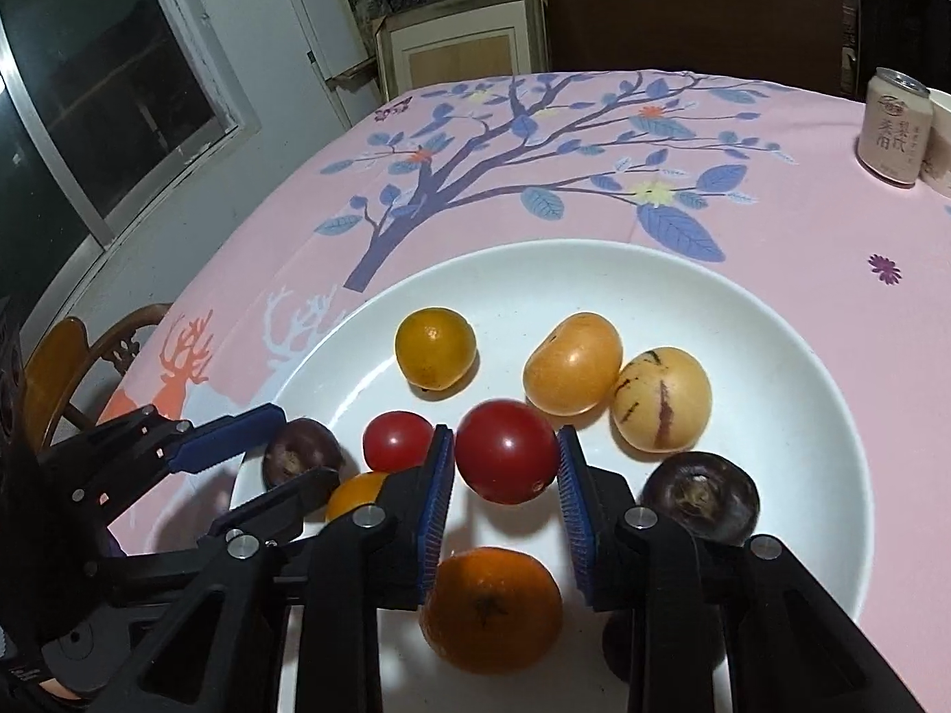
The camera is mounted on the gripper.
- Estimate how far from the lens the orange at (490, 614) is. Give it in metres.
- 0.100 m.
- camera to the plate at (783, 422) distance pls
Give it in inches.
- 5.4 in.
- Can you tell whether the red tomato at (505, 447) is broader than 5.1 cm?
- No.
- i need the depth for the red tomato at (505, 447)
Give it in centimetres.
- 10.8 cm.
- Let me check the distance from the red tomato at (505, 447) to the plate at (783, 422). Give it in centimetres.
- 11.3 cm.
